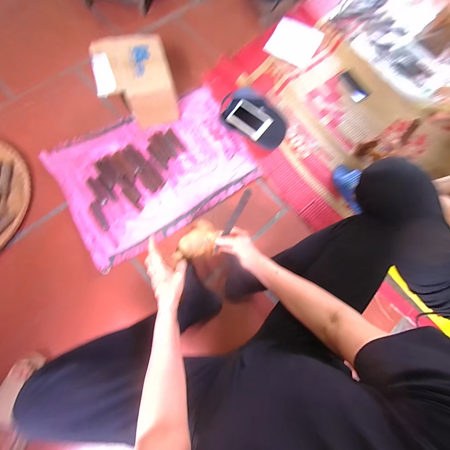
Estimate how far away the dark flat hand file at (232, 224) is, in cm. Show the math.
Opposite edges: (250, 189), (214, 252)
Physical size ≈ 19.6 cm
Apparent size = √((250 − 214)² + (252 − 189)²) = 73 px
Focal length ≈ 210 px
Depth = focal length × physical size / apparent size = 210 × 19.6 / 73 = 56.4 cm
